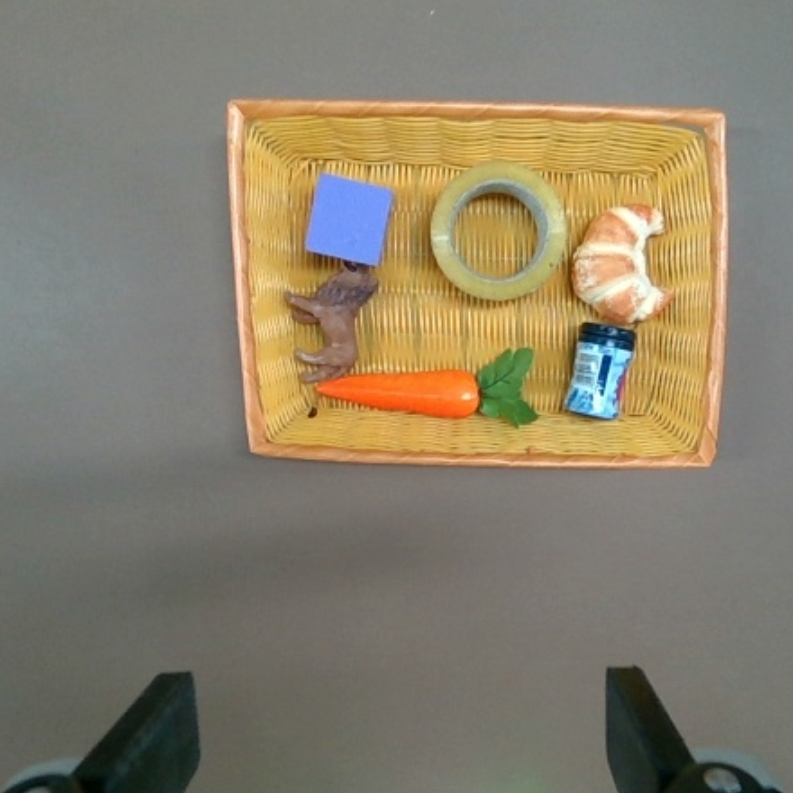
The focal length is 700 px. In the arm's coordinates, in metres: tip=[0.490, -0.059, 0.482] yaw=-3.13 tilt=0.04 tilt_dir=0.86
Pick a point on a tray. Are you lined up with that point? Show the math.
Tray: at (474, 446)
Where the gripper would land: (446, 418)
Gap right in the picture ≈ 0.025 m
Gap up in the picture ≈ -0.021 m
Picture right, in the arm's axes = (cos(yaw), sin(yaw)) = (cos(-3.13), sin(-3.13)) = (-1.000, -0.012)
Picture up, in the arm's axes = (-sin(yaw), cos(yaw)) = (0.012, -1.000)
Move = gap right * picture right + gap up * picture up = 0.025 * (-1.000, -0.012) + (-0.021) * (0.012, -1.000) = (-0.025, 0.021) m
Target = tip + move = (0.490, -0.059) + (-0.025, 0.021) = (0.465, -0.038) m
Length of the move = sqrt((-0.025)^2 + 0.021^2) = 0.033 m
Lined up (within 0.02 m)? 0.033 >= 0.02, so no
